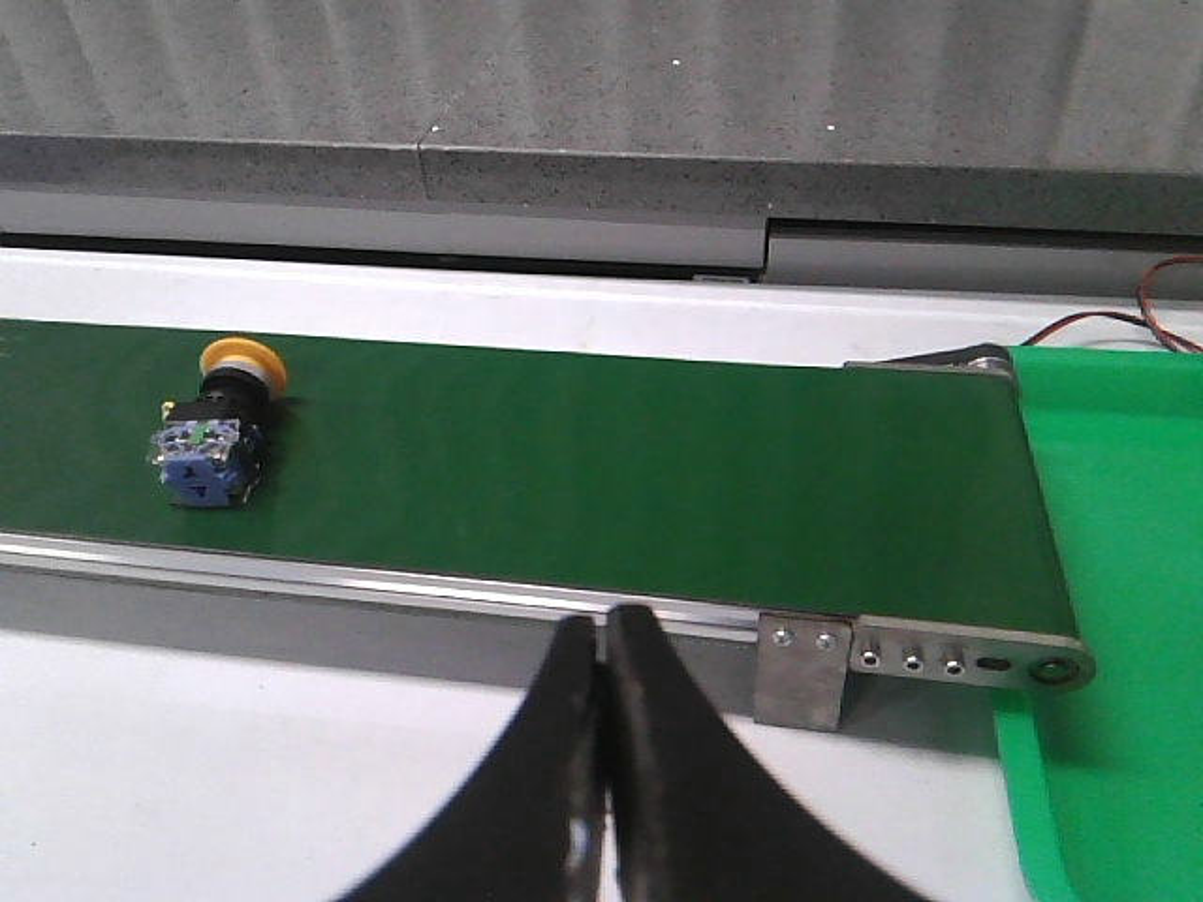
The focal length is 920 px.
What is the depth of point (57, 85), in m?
0.711
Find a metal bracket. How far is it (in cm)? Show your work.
Position in the image: (799, 649)
Edges: (756, 667), (844, 675)
Size in the image = √((844 − 756)² + (675 − 667)²) = 88 px
True size ≈ 3.3 cm
Depth = focal length × true size ÷ size in the image = 920 × 3.3 ÷ 88 = 34.5 cm
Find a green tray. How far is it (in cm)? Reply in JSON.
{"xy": [1100, 760], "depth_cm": 36.2}
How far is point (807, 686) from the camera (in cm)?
36.2
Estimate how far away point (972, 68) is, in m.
0.666
